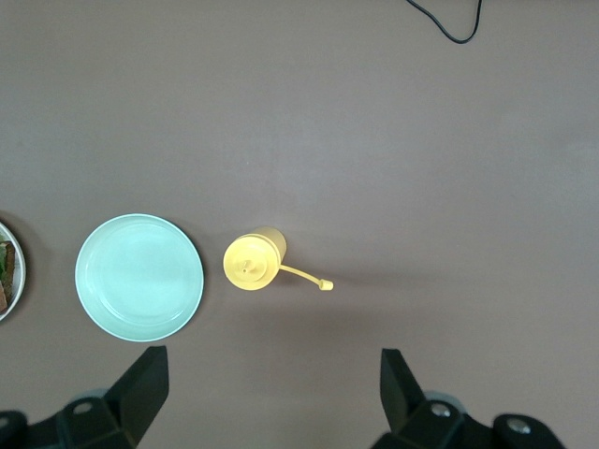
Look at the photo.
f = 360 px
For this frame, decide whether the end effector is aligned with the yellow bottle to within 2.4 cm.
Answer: Nope.
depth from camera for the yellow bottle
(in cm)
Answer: 39.9 cm.
